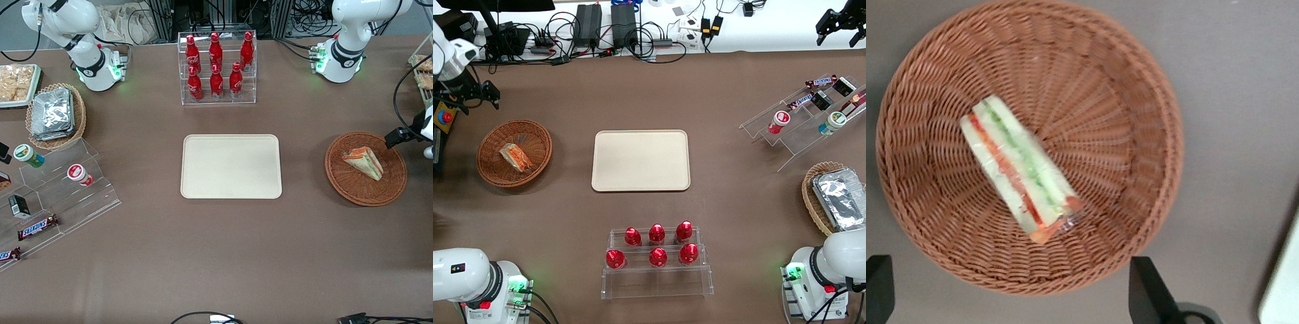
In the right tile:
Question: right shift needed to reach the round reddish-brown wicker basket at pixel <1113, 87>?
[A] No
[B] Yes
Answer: B

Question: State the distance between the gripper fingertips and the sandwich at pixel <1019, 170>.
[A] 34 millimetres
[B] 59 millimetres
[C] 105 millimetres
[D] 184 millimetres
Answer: D

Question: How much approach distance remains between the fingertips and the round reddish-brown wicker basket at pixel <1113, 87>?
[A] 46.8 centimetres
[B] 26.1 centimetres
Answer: B

